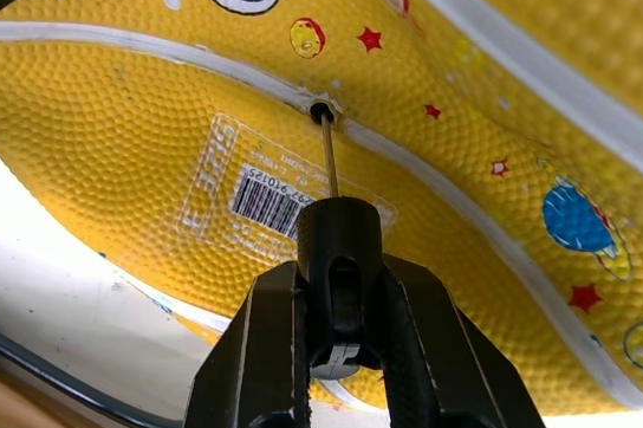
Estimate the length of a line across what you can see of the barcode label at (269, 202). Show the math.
True size ~ 1.2 cm
Edges: (260, 222), (279, 181)
Size in the image = sqrt((279 - 260)**2 + (222 - 181)**2) = 45 px
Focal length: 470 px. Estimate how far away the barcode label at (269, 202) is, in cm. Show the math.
Distance = focal length * true size / size in the image = 470 * 1.2 / 45 = 12.5 cm
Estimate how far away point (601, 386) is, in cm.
8.5
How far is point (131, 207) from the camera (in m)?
0.115
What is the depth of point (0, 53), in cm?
10.0
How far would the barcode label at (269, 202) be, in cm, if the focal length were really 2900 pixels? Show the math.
Distance = focal length * true size / size in the image = 2900 * 1.2 / 45 = 77.3 cm
